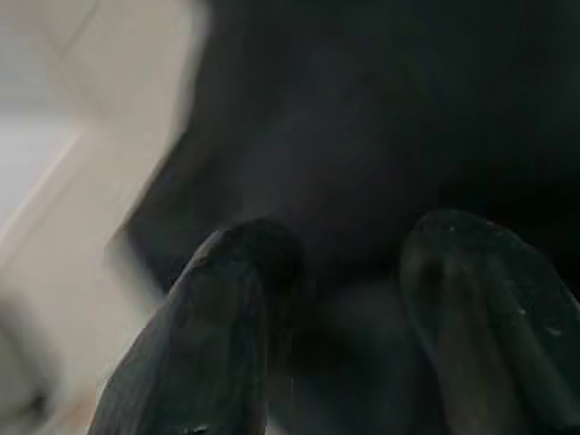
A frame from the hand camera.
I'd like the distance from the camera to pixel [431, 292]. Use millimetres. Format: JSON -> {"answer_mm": 86}
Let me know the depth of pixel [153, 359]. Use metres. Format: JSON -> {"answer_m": 0.065}
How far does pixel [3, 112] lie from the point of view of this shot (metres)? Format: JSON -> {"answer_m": 0.809}
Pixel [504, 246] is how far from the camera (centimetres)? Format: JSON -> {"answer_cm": 7.7}
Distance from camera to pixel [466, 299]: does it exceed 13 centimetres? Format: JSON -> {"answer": false}
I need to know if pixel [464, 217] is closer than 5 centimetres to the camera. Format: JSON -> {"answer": false}
